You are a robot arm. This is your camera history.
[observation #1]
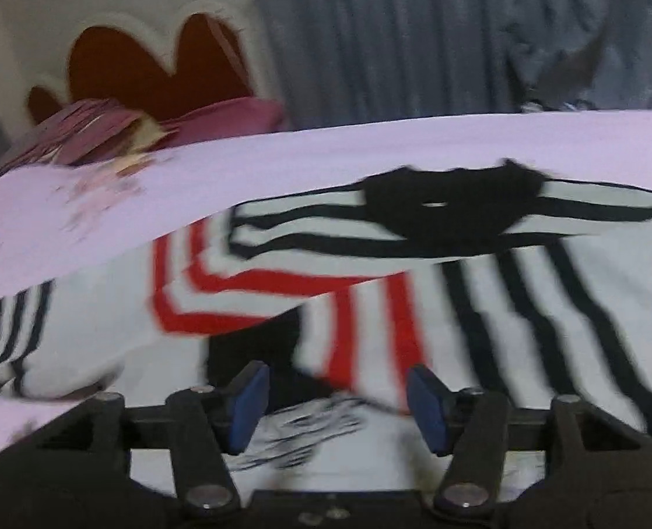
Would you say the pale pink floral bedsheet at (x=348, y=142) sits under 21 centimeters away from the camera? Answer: no
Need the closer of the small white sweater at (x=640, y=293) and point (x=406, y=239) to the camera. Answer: the small white sweater at (x=640, y=293)
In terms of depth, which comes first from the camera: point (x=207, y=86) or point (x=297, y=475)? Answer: point (x=297, y=475)
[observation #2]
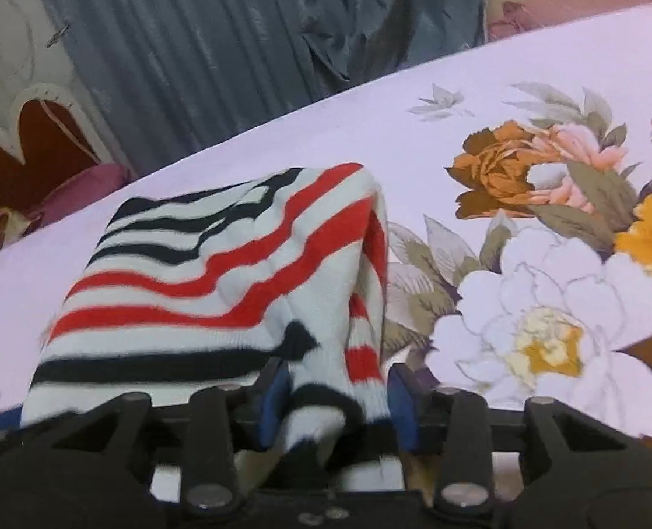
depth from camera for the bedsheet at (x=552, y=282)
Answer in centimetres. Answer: 20.1 centimeters
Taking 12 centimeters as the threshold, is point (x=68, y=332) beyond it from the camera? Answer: yes
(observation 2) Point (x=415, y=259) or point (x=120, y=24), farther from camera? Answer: point (x=120, y=24)
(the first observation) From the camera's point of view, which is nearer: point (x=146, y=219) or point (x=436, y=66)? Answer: point (x=146, y=219)
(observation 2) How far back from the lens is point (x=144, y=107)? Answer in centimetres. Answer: 138.6 centimeters
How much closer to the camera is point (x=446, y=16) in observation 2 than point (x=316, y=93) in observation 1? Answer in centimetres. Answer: 33.8 centimeters
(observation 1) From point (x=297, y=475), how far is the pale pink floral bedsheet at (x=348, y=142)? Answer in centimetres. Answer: 36.5 centimeters
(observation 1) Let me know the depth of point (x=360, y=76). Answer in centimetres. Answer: 141.8 centimeters
